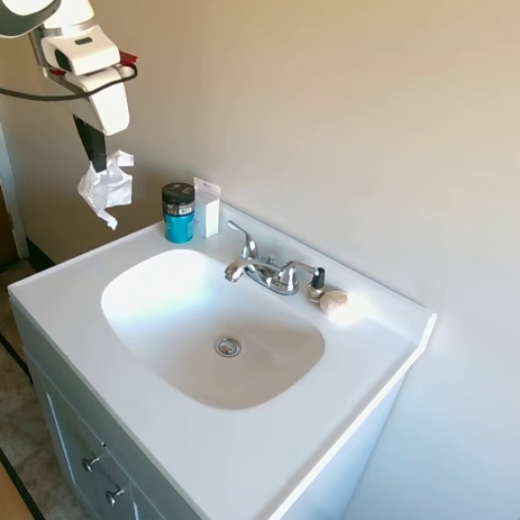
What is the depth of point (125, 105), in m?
0.568
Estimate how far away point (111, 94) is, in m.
0.551
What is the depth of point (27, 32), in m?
0.473
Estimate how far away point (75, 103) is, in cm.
60.7
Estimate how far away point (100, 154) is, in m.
0.680
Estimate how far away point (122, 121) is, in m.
0.576
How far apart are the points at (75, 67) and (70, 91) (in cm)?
9.1
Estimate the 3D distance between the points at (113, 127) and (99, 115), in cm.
2.7
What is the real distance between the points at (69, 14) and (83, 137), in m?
0.183
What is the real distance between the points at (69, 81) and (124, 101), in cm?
9.5
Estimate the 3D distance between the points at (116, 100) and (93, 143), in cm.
11.9
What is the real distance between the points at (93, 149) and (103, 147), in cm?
1.7
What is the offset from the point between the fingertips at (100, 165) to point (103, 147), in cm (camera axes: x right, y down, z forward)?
1.2, -2.3, -2.6
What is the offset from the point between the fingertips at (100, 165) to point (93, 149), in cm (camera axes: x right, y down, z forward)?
-0.1, -1.7, -3.6
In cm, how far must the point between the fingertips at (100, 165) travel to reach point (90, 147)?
4.2
